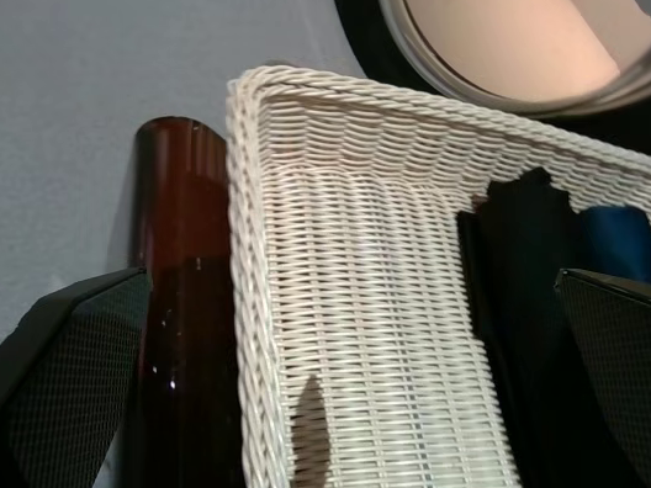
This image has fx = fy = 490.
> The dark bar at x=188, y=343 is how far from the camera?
23.6 cm
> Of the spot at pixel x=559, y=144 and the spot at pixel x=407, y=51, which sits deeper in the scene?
The spot at pixel x=407, y=51
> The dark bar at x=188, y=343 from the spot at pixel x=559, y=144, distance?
29.6 cm
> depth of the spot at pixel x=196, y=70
78.5 cm
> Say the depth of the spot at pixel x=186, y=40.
81.0 cm
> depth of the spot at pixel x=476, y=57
40.3 cm
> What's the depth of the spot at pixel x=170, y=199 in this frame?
27.1 cm
